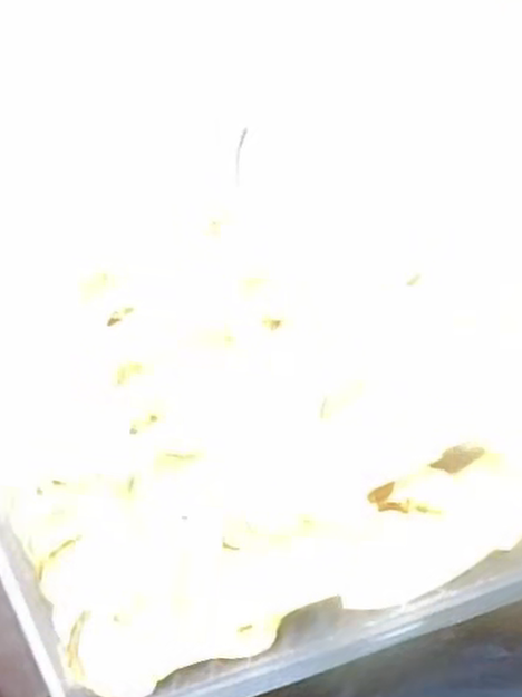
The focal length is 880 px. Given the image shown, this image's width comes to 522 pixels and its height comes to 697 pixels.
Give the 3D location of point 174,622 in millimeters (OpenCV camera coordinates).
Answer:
(-28, 87, 273)

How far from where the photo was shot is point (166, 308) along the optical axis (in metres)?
0.276

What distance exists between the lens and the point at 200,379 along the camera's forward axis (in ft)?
0.896

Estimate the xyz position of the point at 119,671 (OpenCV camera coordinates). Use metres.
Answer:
(-0.046, 0.104, 0.275)

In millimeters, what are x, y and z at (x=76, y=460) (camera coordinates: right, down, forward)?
(-57, 35, 277)

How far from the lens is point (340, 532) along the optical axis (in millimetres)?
273

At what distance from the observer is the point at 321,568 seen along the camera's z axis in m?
0.272

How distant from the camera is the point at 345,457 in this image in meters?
0.274

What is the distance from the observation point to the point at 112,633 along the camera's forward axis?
27.5cm

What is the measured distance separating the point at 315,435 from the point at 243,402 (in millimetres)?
24

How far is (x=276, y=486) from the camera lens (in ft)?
0.881

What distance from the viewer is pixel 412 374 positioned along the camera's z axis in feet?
0.909

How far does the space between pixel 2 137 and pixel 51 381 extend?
80mm

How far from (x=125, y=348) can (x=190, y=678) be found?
0.355 ft

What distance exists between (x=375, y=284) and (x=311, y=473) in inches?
2.43

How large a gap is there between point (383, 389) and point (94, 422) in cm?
8.9

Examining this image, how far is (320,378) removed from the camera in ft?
0.892

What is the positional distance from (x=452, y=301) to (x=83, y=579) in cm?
14.6
